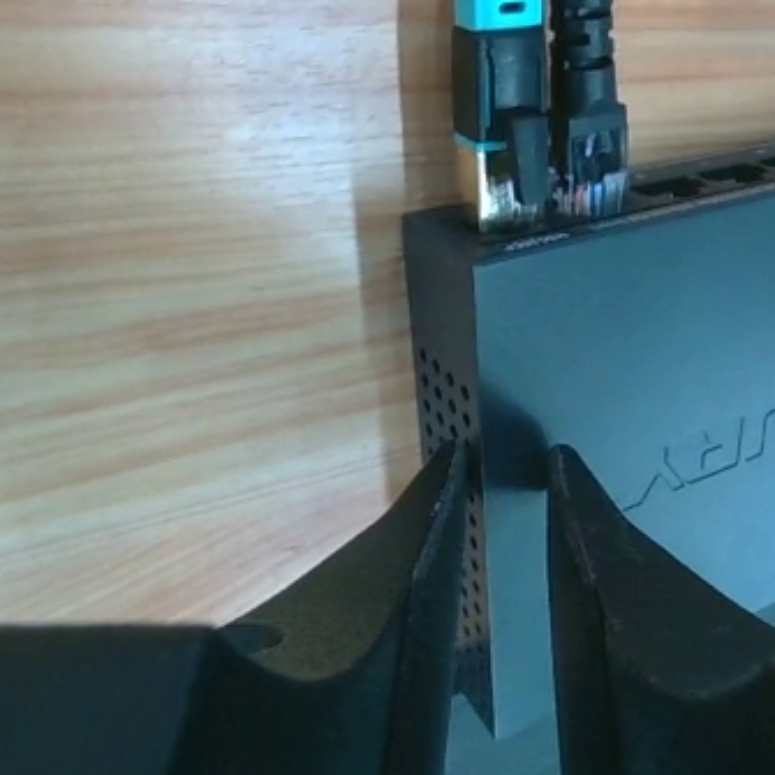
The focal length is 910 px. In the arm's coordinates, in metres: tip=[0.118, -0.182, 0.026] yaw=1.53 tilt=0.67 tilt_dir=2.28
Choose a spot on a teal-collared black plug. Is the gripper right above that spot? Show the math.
Teal-collared black plug: pixel (503, 137)
Going straight down, the gripper lands at: (503, 470)
Gap right in the picture ≈ 0.001 m
Gap up in the picture ≈ 0.054 m
Picture right, in the arm's axes = (cos(yaw), sin(yaw)) = (cos(1.53), sin(1.53)) = (0.041, 0.999)
Picture up, in the arm's axes = (-sin(yaw), cos(yaw)) = (-0.999, 0.041)
Move = gap right × picture right + gap up × picture up = 0.001 × (0.041, 0.999) + 0.054 × (-0.999, 0.041) = (-0.054, 0.003) m
Goal = tip + move = (0.118, -0.182) + (-0.054, 0.003) = (0.064, -0.179) m
Distance to move = √((-0.054)² + 0.003²) = 0.054 m
Lined up (within 0.02 m)? 0.054 ≥ 0.02, so no
